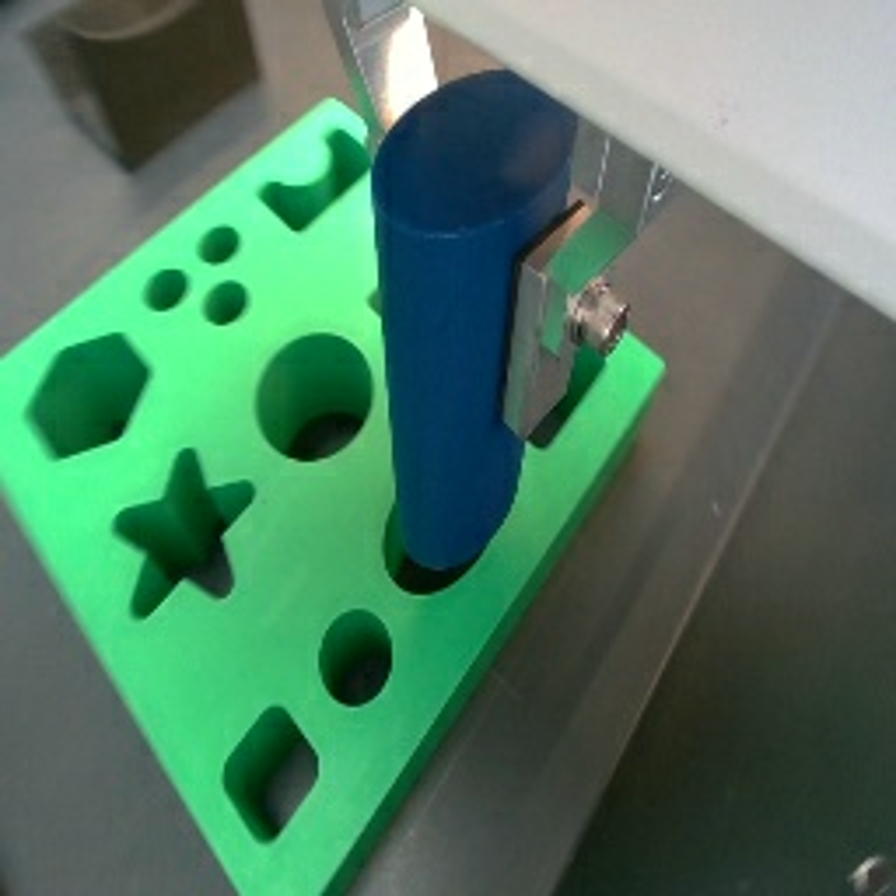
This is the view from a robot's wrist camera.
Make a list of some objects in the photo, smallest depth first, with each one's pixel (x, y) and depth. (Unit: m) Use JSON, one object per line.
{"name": "green shape sorter board", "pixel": [194, 456], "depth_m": 0.237}
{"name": "dark brown block", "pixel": [134, 75], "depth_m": 0.353}

